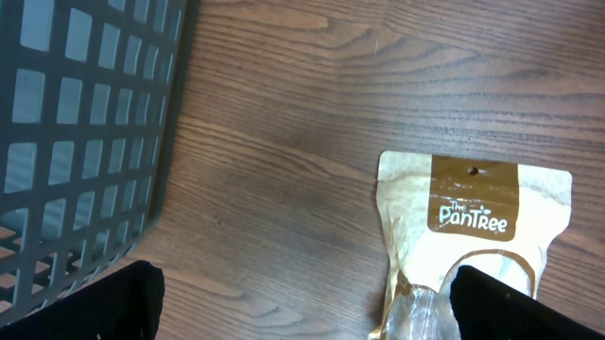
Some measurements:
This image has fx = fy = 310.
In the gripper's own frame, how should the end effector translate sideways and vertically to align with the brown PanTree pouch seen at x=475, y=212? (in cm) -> 14.0 cm to the right; 6.8 cm down
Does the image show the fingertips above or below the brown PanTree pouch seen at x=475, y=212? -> below
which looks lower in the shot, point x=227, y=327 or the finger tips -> point x=227, y=327
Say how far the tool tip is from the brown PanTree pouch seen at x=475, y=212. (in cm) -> 20.7 cm
